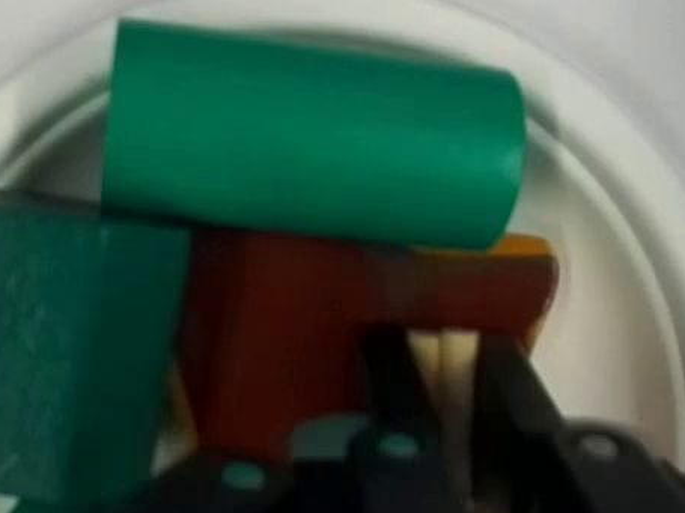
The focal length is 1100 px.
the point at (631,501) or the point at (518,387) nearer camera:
point at (631,501)
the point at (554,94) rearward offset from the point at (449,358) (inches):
1
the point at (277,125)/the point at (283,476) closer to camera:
point at (283,476)
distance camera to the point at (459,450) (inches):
6
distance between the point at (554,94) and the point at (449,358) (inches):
2
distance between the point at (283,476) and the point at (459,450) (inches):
2
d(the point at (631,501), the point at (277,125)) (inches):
3
